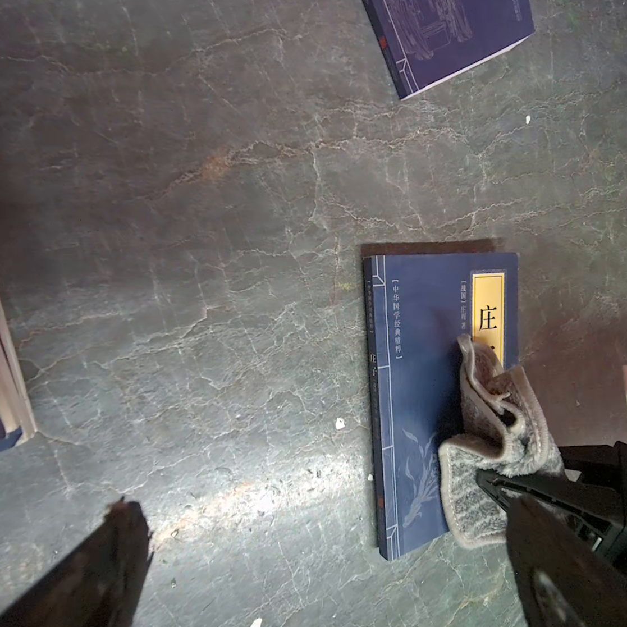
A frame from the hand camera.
Query: fingers to the grey knitted cloth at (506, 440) how far
No need to be exact.
Result: 17 cm.
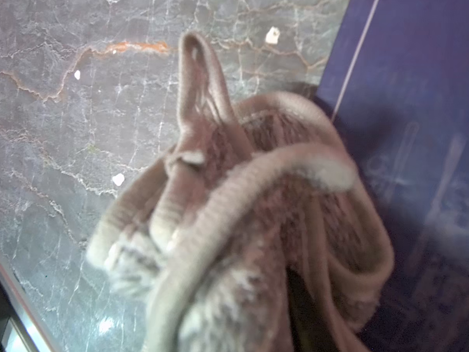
Query: fingers to the fuzzy grey-brown cloth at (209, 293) how far
No need to be exact.
Result: 5 cm.
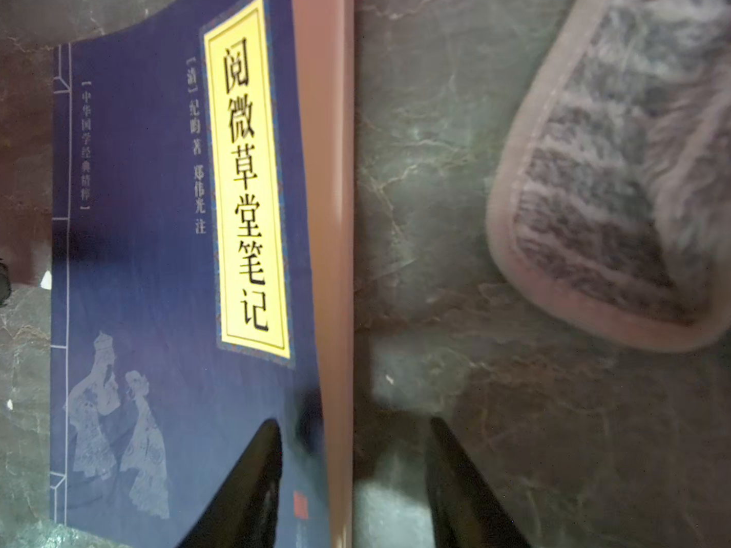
Query: fingers to the yellow title label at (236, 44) how far
No need to be exact.
Result: 11 cm.
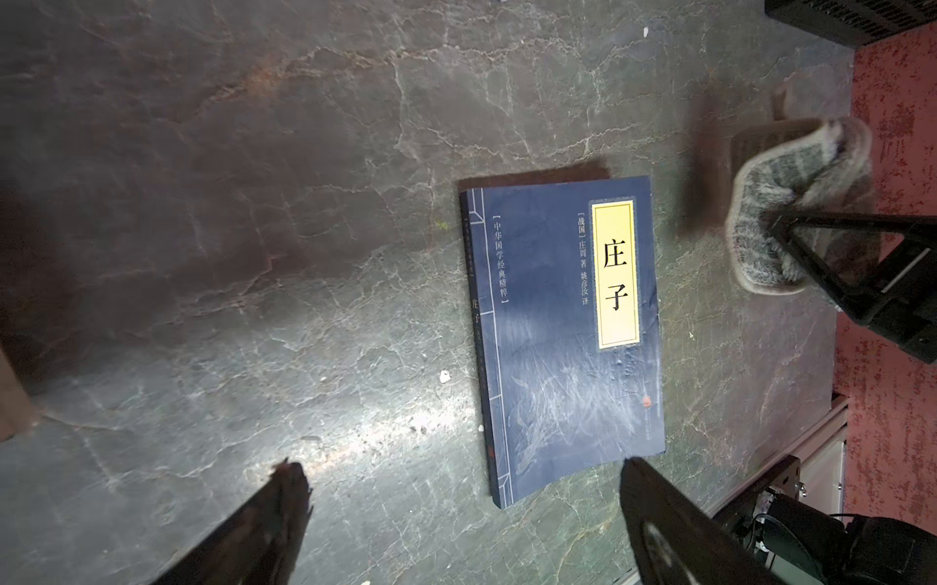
Query: fingers to the navy rectangular paperback book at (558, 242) how far
No need to be exact.
Result: 15 cm.
